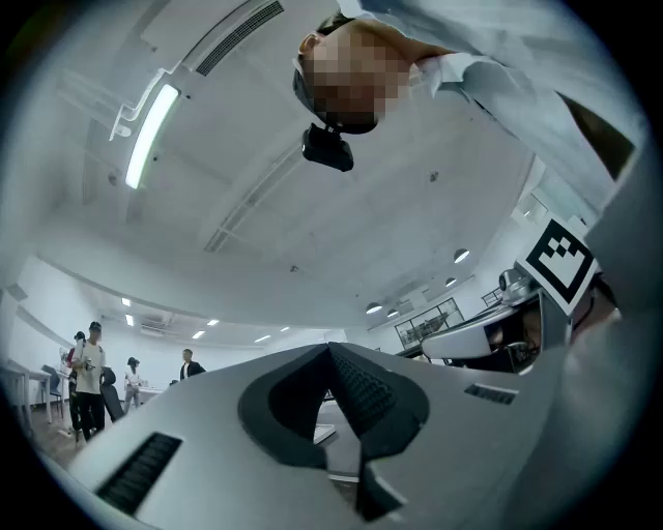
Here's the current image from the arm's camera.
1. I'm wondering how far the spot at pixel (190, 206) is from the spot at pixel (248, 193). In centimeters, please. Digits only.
103.6
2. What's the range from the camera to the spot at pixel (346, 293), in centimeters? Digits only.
561.2
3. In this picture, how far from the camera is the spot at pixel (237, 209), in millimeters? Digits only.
2101
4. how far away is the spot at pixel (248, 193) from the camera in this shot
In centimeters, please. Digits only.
200.8
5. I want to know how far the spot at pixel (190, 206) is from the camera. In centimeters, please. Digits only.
190.1
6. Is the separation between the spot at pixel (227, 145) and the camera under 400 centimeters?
yes
